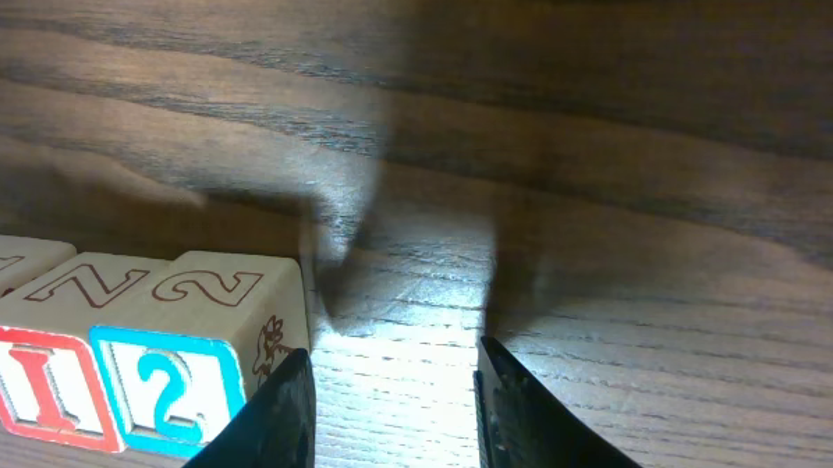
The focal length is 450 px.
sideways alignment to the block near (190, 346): 33 mm to the left
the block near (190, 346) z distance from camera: 78 mm
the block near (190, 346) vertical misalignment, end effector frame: 18 mm up
